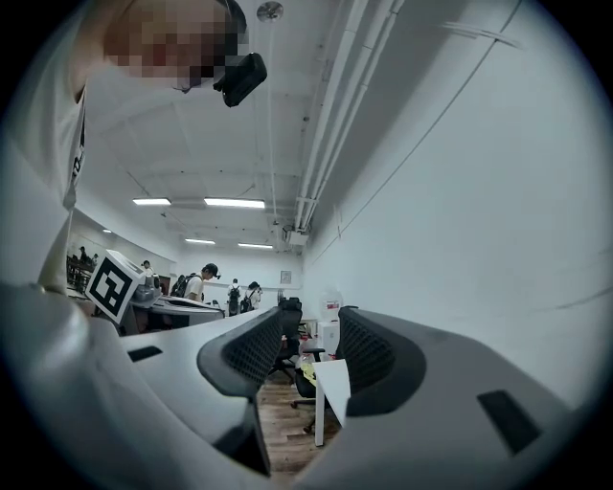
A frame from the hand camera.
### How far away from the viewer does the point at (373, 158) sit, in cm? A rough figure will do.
I'd estimate 134 cm.

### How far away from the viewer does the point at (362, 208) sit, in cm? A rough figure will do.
I'd estimate 158 cm.

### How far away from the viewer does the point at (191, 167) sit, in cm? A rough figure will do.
I'd estimate 262 cm.

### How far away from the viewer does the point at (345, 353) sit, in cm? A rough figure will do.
I'd estimate 8 cm.

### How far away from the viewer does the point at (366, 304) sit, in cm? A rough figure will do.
I'd estimate 137 cm.

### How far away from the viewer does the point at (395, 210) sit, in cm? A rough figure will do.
I'd estimate 105 cm.

